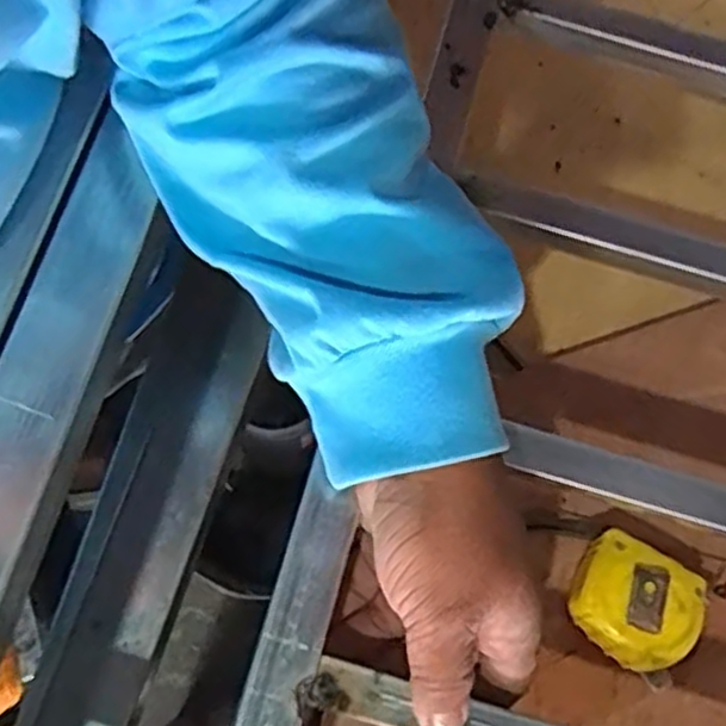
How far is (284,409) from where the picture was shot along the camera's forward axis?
3.459 ft

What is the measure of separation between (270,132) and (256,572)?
76.4 cm

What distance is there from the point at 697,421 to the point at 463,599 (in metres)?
0.271

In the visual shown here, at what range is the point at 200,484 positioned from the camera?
49.4 cm

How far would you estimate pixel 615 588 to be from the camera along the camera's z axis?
42.7cm

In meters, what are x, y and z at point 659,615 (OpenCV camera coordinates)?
(0.152, 0.130, 0.424)

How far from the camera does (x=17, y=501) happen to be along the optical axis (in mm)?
335

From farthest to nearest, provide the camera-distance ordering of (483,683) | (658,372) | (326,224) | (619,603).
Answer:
(658,372), (619,603), (483,683), (326,224)

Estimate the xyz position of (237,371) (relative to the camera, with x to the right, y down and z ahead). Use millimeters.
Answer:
(-78, 5, 509)

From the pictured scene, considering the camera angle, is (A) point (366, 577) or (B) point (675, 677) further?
(B) point (675, 677)

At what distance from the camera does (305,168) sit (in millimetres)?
313

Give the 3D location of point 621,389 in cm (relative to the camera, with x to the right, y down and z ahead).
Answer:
(15.9, 1.6, 50.6)

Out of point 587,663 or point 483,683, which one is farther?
point 587,663

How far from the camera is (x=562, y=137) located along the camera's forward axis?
22.19 inches

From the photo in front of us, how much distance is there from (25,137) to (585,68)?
0.392m

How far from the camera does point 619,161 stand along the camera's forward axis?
56.0cm

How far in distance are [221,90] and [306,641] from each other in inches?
8.78

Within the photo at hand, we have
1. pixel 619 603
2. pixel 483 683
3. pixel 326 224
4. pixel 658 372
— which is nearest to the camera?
pixel 326 224

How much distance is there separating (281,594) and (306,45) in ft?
0.718

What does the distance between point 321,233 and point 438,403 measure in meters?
0.080

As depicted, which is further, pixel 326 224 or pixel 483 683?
pixel 483 683

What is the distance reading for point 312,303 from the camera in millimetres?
314

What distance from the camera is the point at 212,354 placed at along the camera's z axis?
20.71 inches
